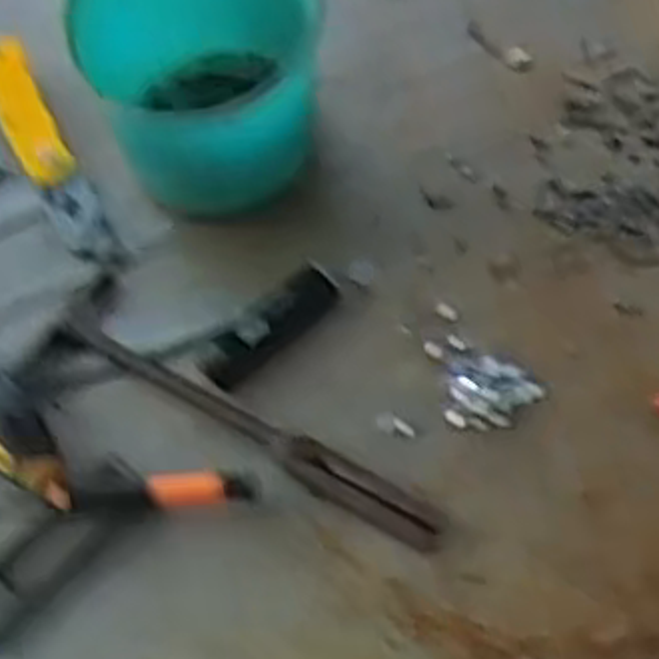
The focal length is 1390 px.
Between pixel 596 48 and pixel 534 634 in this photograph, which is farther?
pixel 596 48

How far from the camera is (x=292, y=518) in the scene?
650 mm

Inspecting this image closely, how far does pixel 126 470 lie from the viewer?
25.86 inches

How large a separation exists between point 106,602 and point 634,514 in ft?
0.82

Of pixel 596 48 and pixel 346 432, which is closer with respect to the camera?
pixel 346 432

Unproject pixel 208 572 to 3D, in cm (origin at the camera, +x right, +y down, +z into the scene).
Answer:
(-5.6, 11.3, 63.8)

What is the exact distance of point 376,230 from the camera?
0.73 metres

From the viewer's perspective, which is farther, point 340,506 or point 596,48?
point 596,48

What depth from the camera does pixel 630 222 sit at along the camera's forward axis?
2.385 feet

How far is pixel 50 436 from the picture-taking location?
666mm

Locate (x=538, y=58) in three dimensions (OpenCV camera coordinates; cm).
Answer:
(11.6, -14.9, 78.1)

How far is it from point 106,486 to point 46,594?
0.06 meters

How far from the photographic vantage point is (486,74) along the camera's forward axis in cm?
78.4

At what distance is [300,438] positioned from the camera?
0.67 m

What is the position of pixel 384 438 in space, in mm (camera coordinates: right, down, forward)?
(27, 53, 672)

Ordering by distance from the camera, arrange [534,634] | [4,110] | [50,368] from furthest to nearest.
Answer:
[4,110]
[50,368]
[534,634]

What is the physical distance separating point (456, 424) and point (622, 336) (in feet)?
0.32

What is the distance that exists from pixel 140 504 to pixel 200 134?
17.5cm

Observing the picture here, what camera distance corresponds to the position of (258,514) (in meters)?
0.65

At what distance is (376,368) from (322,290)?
0.05 metres

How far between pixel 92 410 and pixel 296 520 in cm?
11.7

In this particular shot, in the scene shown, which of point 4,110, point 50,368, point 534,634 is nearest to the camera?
point 534,634

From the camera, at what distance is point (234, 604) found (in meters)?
0.63
